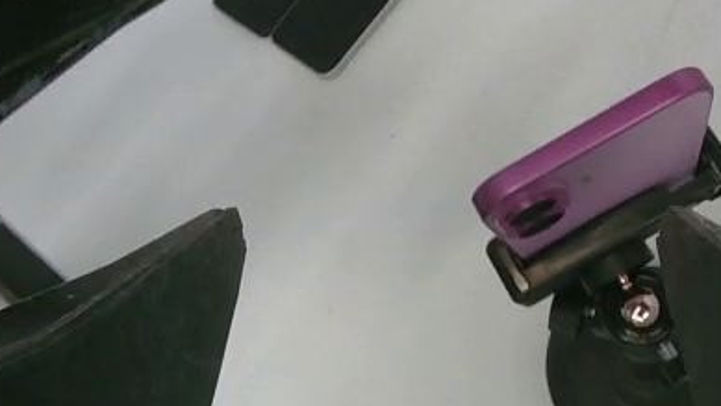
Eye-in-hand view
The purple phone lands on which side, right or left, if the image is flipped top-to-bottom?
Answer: Right
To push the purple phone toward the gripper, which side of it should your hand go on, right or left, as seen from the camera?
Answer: Right
